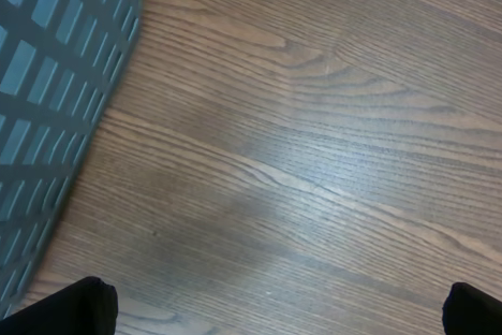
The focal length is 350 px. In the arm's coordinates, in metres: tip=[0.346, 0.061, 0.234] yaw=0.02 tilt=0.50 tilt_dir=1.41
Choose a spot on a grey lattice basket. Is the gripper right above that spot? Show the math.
Grey lattice basket: at (35, 38)
Going straight down, the gripper lands at: (250, 218)
Error right in the picture ≈ -0.111 m
Error up in the picture ≈ 0.102 m
Picture right, in the arm's axes = (cos(yaw), sin(yaw)) = (cos(0.02), sin(0.02)) = (1.000, 0.020)
Picture up, in the arm's axes = (-sin(yaw), cos(yaw)) = (-0.020, 1.000)
Move = error right × picture right + error up × picture up = -0.111 × (1.000, 0.020) + 0.102 × (-0.020, 1.000) = (-0.113, 0.100) m
Goal = tip + move = (0.346, 0.061) + (-0.113, 0.100) = (0.233, 0.161) m
Length of the move = √((-0.113)² + 0.100²) = 0.151 m
Lined up (within 0.02 m)? 0.151 ≥ 0.02, so no
